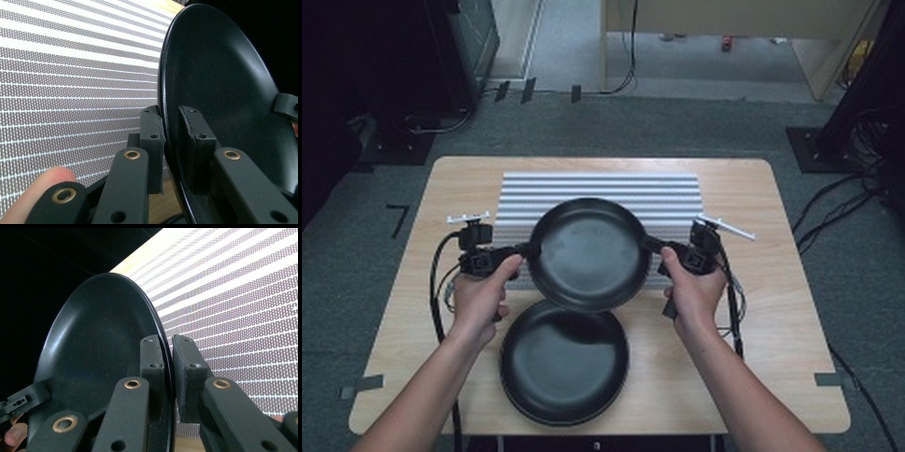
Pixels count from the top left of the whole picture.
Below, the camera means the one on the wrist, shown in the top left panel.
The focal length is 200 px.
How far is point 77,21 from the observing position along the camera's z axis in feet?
0.82

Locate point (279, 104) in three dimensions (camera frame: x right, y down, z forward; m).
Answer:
(0.143, -0.009, 0.220)

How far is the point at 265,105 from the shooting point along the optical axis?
0.22 metres

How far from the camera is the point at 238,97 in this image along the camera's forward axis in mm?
201

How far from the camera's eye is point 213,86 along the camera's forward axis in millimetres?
186

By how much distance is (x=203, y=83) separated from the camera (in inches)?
7.05

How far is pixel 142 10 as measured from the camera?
13.87 inches

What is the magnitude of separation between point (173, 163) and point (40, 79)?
160mm

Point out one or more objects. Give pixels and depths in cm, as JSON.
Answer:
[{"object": "plate", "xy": [228, 89], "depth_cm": 19.6}]

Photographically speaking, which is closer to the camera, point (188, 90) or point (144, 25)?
point (188, 90)

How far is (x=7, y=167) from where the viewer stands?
14.7 cm

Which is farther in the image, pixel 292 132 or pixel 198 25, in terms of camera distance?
pixel 292 132

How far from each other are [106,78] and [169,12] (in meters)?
0.25

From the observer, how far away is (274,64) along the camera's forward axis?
111.4cm

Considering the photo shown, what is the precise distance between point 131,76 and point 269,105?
0.17 meters

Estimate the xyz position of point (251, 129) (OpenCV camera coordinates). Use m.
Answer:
(0.100, 0.017, 0.196)

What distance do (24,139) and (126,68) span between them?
147 millimetres
